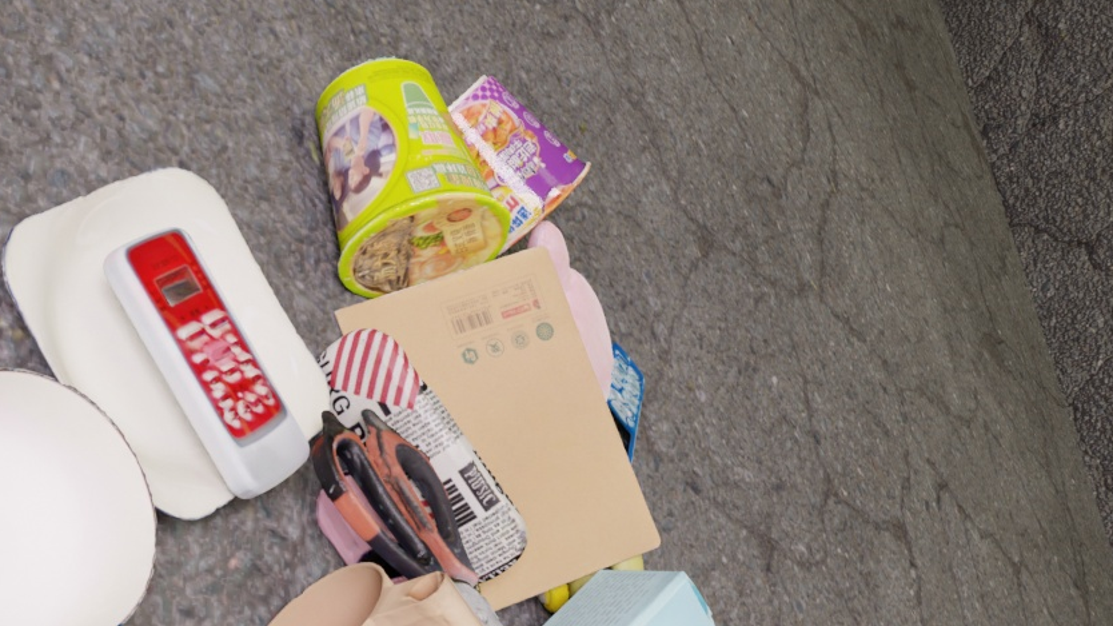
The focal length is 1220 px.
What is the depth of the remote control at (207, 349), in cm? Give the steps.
Opposite edges: (133, 242), (278, 485)
Real size across the line of sight: about 13.8 cm
Apparent size = sqrt((278 - 133)^2 + (485 - 242)^2) = 283 px
Depth = focal length * real size / apparent size = 1220 * 13.8 / 283 = 59.5 cm
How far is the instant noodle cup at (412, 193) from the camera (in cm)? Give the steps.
Opposite edges: (365, 62), (435, 279)
Real size across the line of sight: about 14.4 cm
Apparent size = sqrt((435 - 365)^2 + (279 - 62)^2) = 228 px
Depth = focal length * real size / apparent size = 1220 * 14.4 / 228 = 77.1 cm
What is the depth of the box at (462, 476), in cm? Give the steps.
Opposite edges: (337, 339), (506, 571)
Real size across the line of sight: about 16.4 cm
Apparent size = sqrt((506 - 337)^2 + (571 - 339)^2) = 287 px
Depth = focal length * real size / apparent size = 1220 * 16.4 / 287 = 69.7 cm
